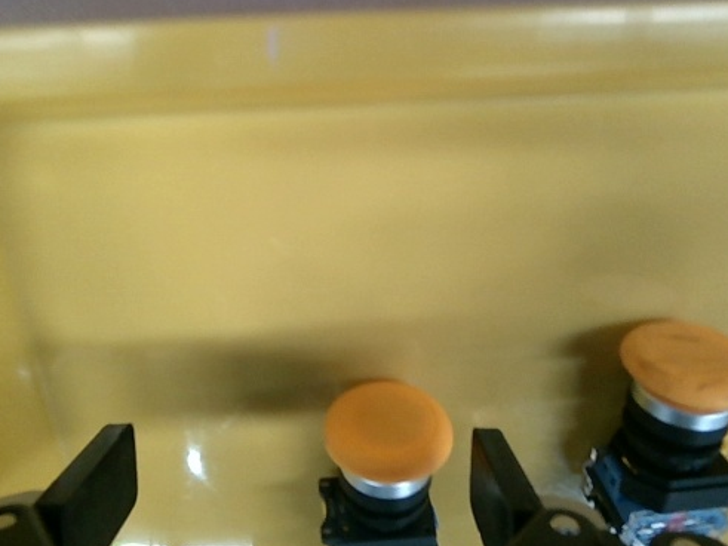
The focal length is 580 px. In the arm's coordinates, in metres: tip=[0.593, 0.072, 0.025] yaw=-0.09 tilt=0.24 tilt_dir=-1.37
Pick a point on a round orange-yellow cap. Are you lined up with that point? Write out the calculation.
Round orange-yellow cap: pixel (386, 433)
Going straight down, the gripper lands at: (308, 388)
Offset right in the image ≈ 0.023 m
Offset up in the image ≈ -0.002 m
Image right, in the arm's axes = (cos(yaw), sin(yaw)) = (cos(-0.09), sin(-0.09)) = (0.996, -0.090)
Image up, in the arm's axes = (-sin(yaw), cos(yaw)) = (0.090, 0.996)
Move = offset right · image right + offset up · image up = 0.023 · (0.996, -0.090) + (-0.002) · (0.090, 0.996) = (0.023, -0.004) m
Goal = tip + move = (0.593, 0.072) + (0.023, -0.004) = (0.616, 0.068) m
Length of the move = √(0.023² + (-0.004)²) = 0.023 m
Lined up (within 0.02 m)? 0.023 ≥ 0.02, so no
